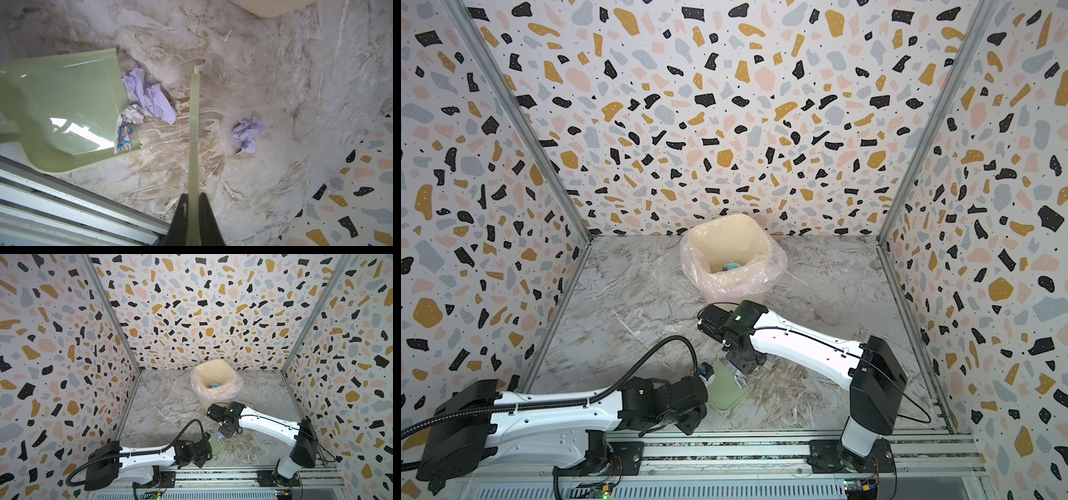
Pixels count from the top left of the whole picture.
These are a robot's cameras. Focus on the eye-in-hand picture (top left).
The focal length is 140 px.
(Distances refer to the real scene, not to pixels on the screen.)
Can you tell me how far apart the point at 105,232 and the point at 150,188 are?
0.109 metres

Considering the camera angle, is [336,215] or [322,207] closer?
[336,215]

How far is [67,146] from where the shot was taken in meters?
0.188

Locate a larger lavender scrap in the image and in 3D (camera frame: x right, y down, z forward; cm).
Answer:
(151, 97), at (-6.2, -3.3, 20.1)

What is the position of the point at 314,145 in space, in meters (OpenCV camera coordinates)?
(0.298, 0.053, 0.340)

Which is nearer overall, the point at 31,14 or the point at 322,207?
the point at 31,14

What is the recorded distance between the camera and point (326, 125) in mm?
334

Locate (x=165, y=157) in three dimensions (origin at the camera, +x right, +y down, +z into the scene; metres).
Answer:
(-0.047, 0.057, 0.236)

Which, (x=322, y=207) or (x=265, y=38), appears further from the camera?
(x=322, y=207)

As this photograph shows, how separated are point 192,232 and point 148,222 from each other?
0.838 feet

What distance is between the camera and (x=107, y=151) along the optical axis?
0.666 feet

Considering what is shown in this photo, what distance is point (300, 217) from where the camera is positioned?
1.497ft

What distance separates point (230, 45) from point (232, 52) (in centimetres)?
1.0

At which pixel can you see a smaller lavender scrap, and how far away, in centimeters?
(248, 135), 24.7 centimeters

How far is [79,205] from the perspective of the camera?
220 millimetres

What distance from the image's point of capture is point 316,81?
0.283 meters

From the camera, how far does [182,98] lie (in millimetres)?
215

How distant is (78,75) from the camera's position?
0.170 meters

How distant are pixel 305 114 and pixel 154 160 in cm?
32.6
